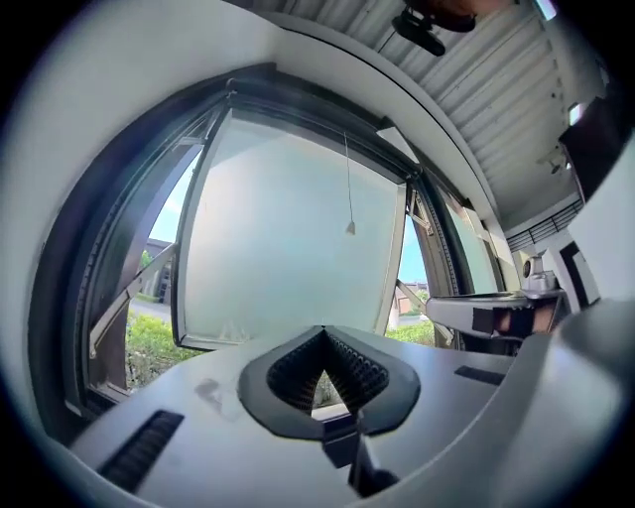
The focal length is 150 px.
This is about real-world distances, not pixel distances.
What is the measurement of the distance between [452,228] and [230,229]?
0.76 meters

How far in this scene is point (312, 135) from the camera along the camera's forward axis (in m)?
0.45

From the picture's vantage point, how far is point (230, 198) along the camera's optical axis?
0.39 meters

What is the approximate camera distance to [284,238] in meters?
0.46

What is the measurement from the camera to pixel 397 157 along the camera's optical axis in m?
0.52

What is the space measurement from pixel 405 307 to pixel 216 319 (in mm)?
688

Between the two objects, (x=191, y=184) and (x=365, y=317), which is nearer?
(x=191, y=184)

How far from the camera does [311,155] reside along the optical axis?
0.48 m

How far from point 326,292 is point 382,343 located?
1.478 feet

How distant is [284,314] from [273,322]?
1.80 inches

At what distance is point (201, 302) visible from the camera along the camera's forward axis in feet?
1.18

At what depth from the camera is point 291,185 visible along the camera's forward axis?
0.46 meters

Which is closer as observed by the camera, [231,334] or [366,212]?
[231,334]

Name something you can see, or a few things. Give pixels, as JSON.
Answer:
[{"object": "thin pull cord", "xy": [347, 179]}]

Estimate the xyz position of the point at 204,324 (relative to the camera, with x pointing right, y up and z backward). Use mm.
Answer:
(-346, -216, -360)

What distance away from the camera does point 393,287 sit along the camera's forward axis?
1.972 feet

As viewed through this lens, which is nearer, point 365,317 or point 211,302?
point 211,302

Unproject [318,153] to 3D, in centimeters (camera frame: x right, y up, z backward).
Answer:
(-0.3, 37.1, -49.5)
